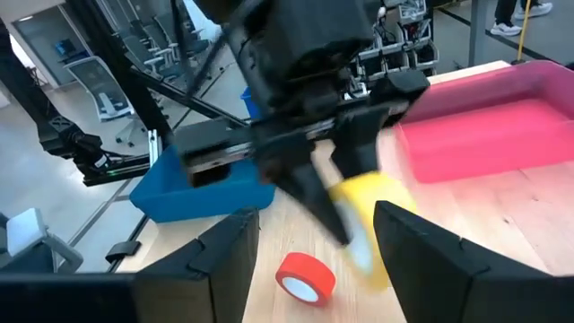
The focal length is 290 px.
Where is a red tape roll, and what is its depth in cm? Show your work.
Location: (303, 276)
Opposite edges: (280, 265), (332, 291)
Apparent span = √((332 − 280)² + (291 − 265)²) = 58 px
Actual span ≈ 6.0 cm
Distance = focal length × actual span / apparent span = 290 × 6.0 / 58 = 30.0 cm
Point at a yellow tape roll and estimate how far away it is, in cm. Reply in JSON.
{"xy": [371, 187], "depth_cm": 15.6}
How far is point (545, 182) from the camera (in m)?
0.358
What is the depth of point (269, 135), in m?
0.174
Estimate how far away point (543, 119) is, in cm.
45.2
